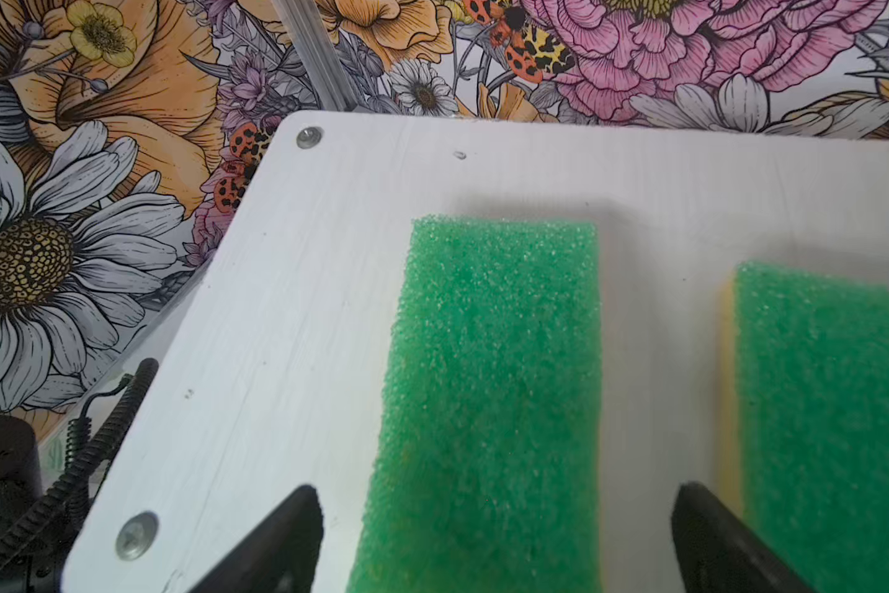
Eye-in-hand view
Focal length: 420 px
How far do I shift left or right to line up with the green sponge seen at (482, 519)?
0.003m to the left.

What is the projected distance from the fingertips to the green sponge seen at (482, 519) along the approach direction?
0.010m.

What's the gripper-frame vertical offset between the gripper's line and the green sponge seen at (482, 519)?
0.018m down.

